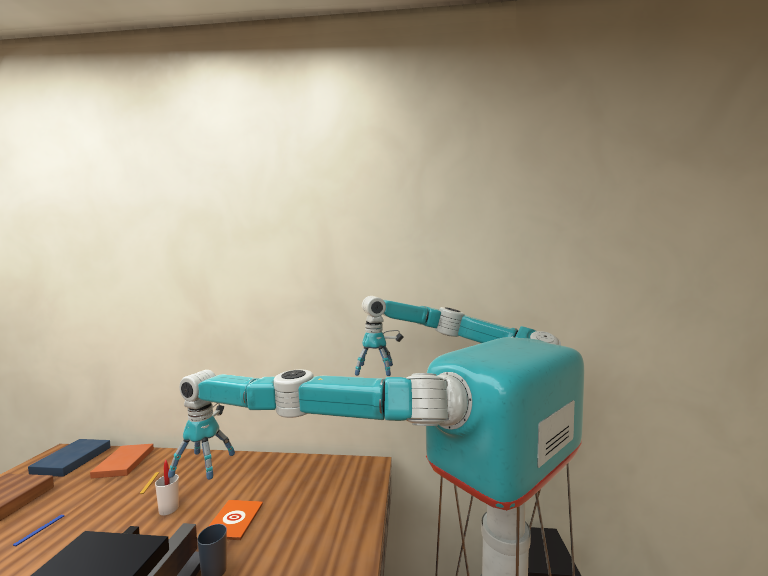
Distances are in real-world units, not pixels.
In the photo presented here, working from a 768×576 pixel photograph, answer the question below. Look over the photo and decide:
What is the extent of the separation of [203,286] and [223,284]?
0.324ft

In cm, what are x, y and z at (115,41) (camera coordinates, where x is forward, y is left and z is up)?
(152.0, 121.1, 111.2)

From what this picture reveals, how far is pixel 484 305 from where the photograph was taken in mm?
1471

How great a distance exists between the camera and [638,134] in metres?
1.36

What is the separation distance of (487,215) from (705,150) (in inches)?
34.68

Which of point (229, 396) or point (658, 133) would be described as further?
point (658, 133)

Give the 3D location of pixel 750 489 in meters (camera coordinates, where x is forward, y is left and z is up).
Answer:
(1.435, -1.561, -0.858)

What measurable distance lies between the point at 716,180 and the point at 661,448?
1.14 m

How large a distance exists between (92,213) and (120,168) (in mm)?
257

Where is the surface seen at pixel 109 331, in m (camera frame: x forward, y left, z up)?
(1.637, 1.334, -0.211)

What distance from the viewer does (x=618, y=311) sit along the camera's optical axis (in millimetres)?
1424

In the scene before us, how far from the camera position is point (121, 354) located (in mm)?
1641

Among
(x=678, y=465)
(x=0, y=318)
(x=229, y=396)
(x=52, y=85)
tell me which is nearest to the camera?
(x=229, y=396)

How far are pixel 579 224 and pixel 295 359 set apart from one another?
1.38 metres

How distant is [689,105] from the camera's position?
1.34 meters

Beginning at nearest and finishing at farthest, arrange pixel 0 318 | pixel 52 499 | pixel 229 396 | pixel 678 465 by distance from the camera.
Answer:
pixel 229 396 < pixel 52 499 < pixel 678 465 < pixel 0 318

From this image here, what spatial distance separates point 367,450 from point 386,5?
6.325 feet

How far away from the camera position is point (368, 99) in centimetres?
144.4

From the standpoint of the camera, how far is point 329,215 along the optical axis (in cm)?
149.8

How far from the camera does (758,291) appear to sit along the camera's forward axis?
1.37 metres

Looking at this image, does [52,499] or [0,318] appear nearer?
[52,499]

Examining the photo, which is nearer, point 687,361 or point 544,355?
point 544,355

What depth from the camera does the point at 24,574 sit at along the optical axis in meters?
0.95
